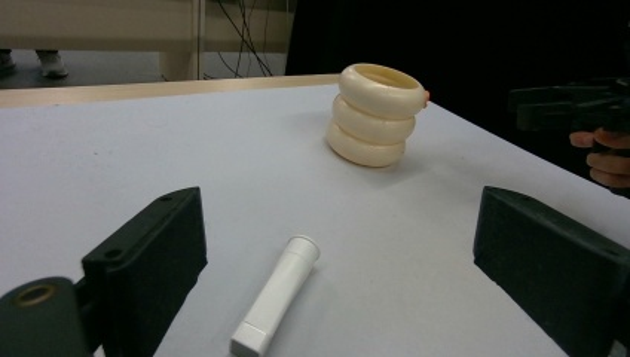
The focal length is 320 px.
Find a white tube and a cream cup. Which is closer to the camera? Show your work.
White tube: pixel (278, 295), depth ~ 20.6 cm
Cream cup: pixel (375, 113), depth ~ 35.6 cm
Comparison: 20.6 < 35.6
Answer: white tube
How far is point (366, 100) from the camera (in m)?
0.349
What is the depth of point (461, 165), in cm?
46.1
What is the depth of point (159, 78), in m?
2.166
